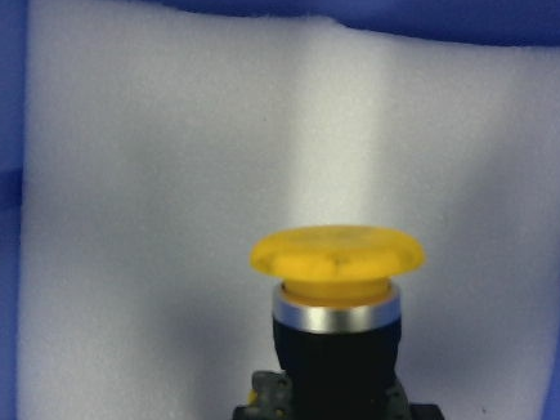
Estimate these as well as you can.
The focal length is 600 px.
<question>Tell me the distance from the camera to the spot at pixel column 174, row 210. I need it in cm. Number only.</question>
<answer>18.8</answer>
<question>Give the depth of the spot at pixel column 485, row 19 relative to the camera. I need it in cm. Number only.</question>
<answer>18.0</answer>
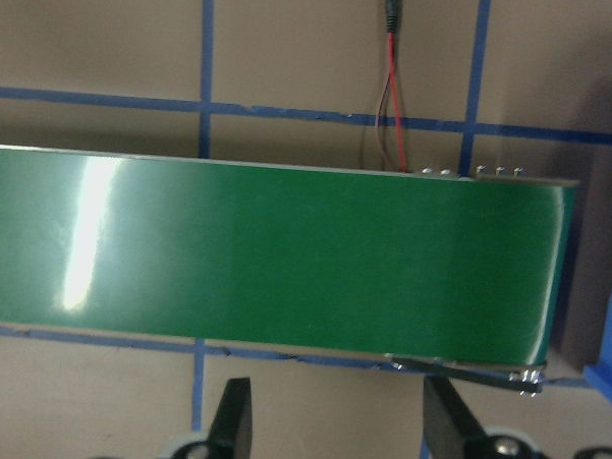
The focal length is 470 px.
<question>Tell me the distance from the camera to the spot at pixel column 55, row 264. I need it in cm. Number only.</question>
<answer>38.8</answer>
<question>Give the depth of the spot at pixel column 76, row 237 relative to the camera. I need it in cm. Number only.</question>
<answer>38.3</answer>
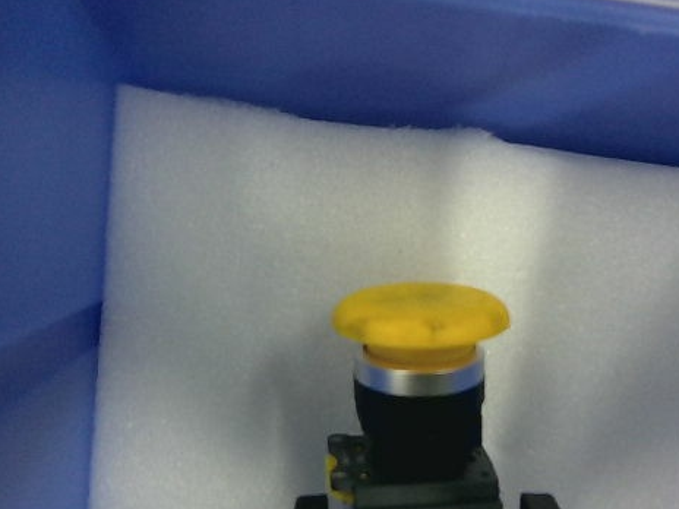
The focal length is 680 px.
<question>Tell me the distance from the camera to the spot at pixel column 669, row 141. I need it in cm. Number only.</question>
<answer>16.5</answer>
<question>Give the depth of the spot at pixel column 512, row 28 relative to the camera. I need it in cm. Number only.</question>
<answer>13.5</answer>
